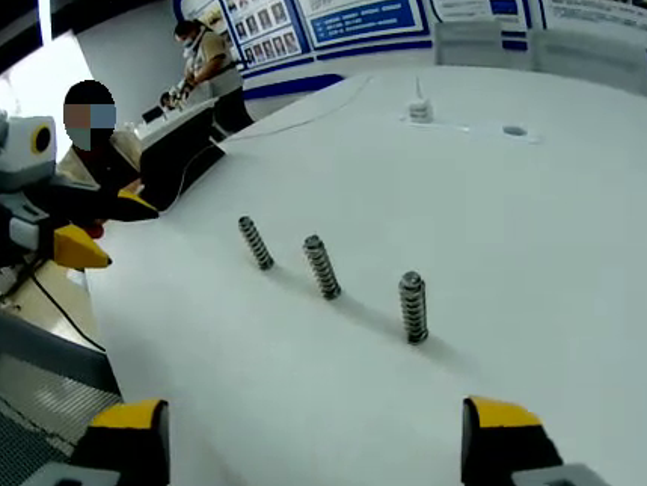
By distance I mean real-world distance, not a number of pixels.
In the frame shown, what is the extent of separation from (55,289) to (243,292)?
3167 millimetres

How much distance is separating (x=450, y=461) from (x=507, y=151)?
1.273ft

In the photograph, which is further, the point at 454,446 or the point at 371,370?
the point at 371,370

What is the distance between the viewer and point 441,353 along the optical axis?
0.630ft

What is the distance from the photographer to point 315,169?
471 millimetres

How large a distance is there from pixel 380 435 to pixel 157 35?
16.922 feet

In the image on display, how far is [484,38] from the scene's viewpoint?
4.672 feet

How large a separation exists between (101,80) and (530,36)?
4628 mm

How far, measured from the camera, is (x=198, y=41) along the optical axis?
188.9 cm

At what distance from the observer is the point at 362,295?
25.3cm

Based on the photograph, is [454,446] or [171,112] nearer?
[454,446]

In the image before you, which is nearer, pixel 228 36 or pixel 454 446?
pixel 454 446

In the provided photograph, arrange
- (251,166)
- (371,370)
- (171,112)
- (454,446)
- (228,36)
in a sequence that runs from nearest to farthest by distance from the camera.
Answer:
(454,446), (371,370), (251,166), (171,112), (228,36)

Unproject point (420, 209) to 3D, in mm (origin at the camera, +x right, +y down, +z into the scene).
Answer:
(102, -36, 324)

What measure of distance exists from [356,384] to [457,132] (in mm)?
425

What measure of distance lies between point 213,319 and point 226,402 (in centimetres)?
9.2

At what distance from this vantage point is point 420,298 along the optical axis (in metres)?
0.18

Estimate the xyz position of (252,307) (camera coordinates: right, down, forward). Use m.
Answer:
(-0.064, 0.058, 0.277)

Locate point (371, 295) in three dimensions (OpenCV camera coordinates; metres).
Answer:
(0.039, 0.042, 0.251)

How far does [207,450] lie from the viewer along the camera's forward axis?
0.17m

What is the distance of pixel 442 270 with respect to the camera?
24.9cm

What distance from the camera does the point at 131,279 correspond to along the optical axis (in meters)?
0.38

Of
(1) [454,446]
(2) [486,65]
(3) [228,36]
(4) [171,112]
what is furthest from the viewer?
(3) [228,36]
